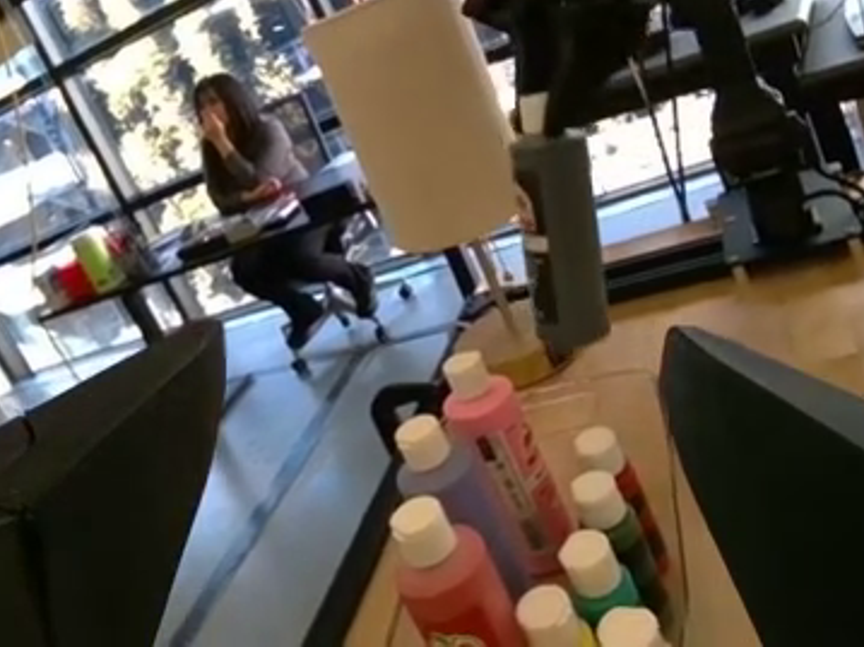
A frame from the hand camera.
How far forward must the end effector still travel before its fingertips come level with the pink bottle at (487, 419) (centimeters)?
33.7cm
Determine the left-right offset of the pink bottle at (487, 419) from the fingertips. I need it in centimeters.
6.6cm right
